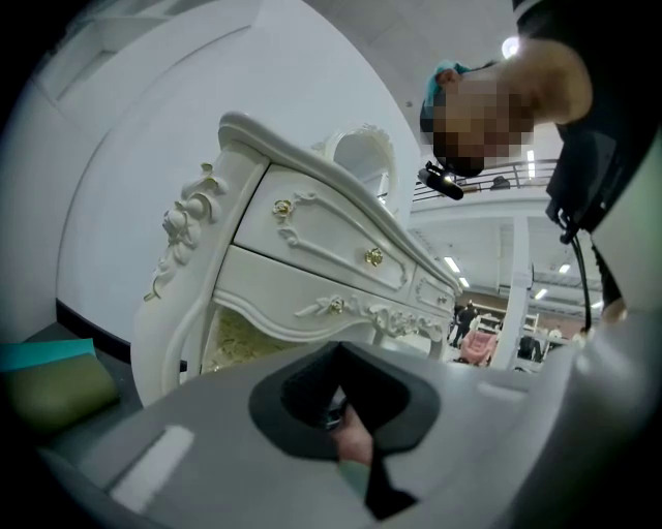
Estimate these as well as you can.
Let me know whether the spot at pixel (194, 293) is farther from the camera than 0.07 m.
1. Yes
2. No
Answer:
1
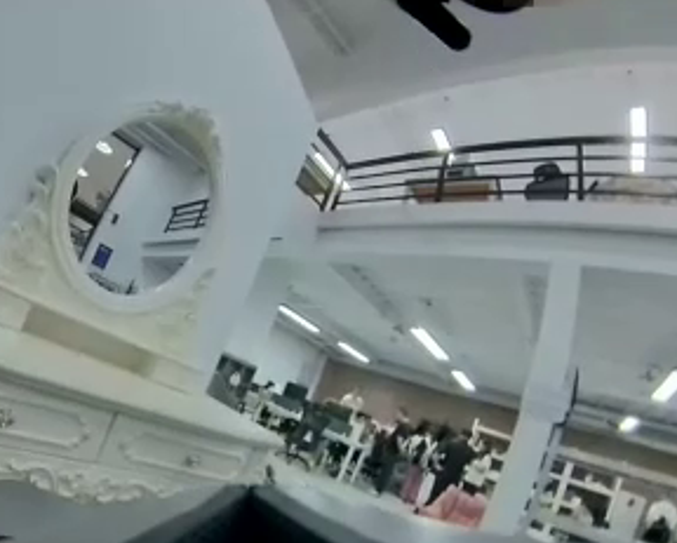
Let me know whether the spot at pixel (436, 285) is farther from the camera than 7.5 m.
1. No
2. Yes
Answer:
1
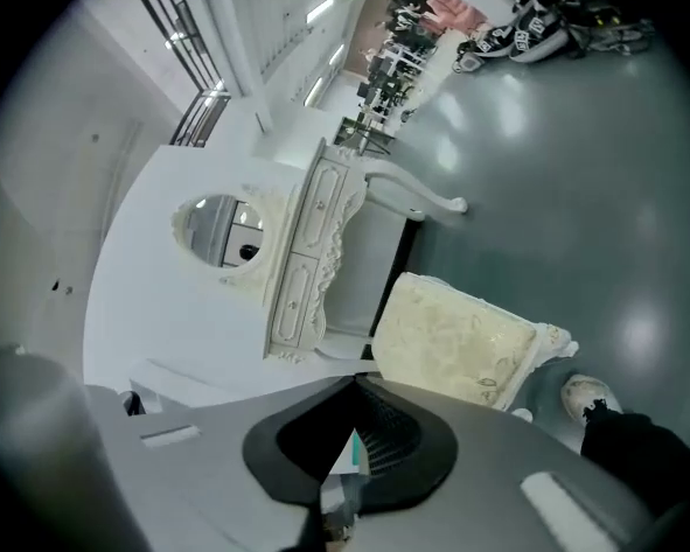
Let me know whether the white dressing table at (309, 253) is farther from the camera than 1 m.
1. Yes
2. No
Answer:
2
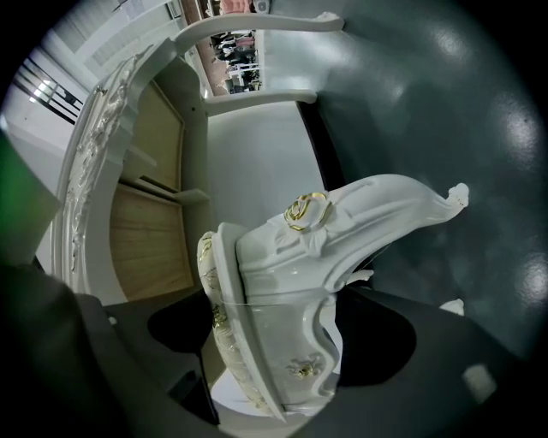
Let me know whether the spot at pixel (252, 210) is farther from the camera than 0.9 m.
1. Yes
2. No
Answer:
2
